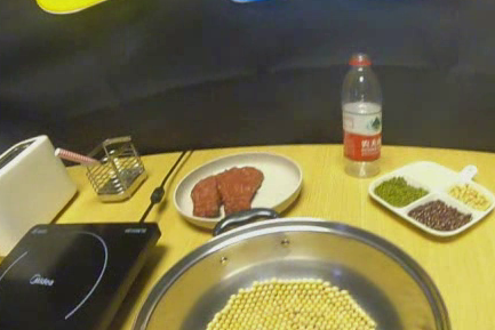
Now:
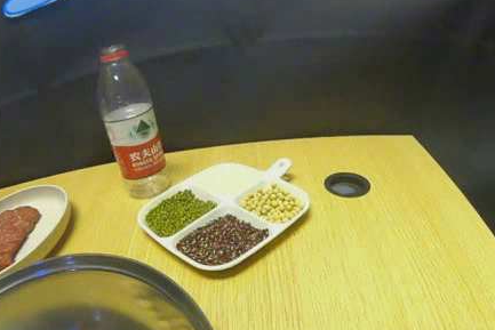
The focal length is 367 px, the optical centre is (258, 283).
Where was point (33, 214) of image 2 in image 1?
[258, 174]
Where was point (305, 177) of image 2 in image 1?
[483, 182]
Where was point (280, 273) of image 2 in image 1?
[481, 247]
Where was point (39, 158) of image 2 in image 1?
[247, 130]
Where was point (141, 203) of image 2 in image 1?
[363, 180]
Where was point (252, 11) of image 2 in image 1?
[450, 44]
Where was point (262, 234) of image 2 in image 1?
[467, 217]
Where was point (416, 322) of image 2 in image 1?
out of view
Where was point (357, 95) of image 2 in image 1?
out of view
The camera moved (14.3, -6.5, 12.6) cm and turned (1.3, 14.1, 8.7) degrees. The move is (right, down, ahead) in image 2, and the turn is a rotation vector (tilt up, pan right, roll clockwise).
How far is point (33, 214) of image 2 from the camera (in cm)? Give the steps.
In image 1: (258, 174)
Lens distortion: too large to triangulate
Depth by eye: about 43.3 cm
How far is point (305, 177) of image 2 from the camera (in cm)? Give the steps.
In image 1: (483, 182)
Lens distortion: too large to triangulate
Depth by eye: about 43.0 cm
